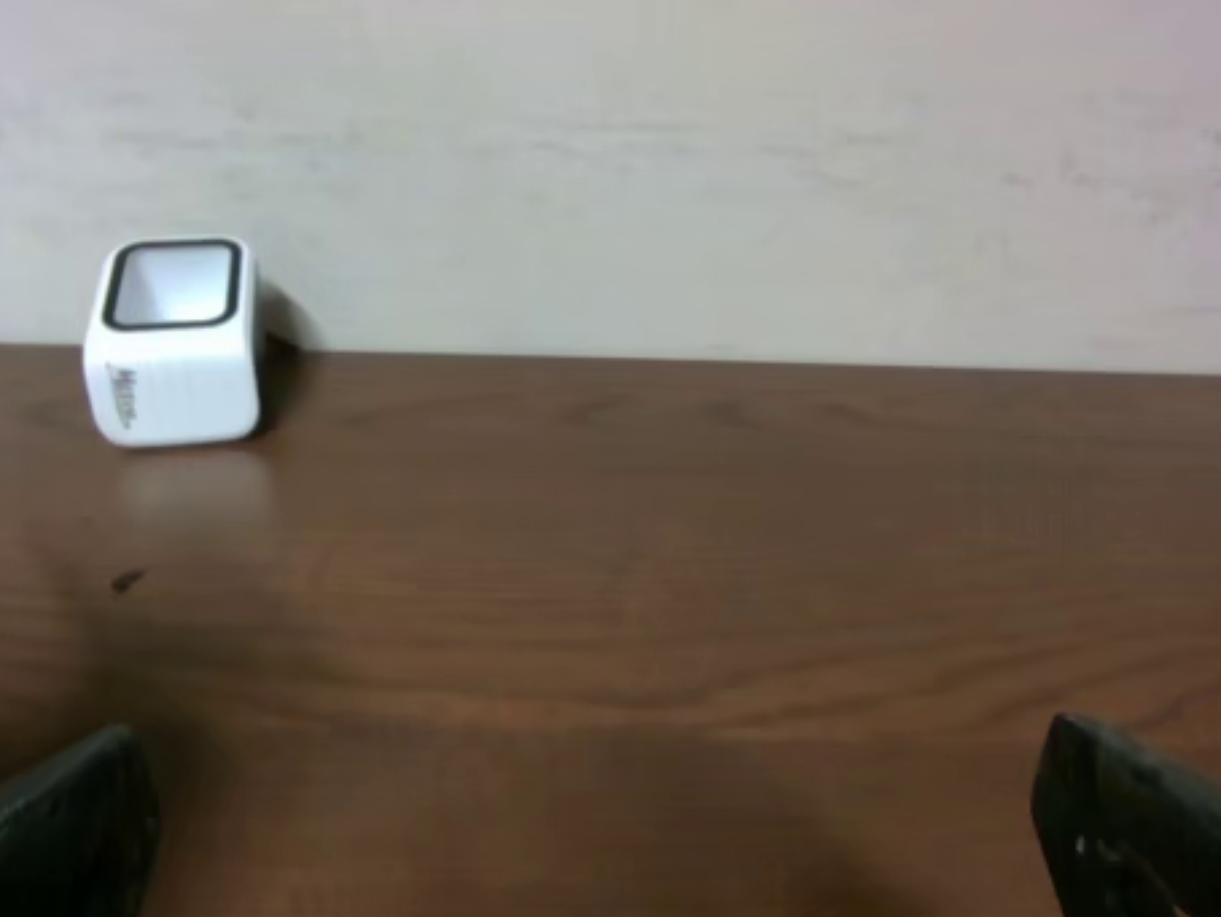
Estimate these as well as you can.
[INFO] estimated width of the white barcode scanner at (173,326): 9.0 centimetres.
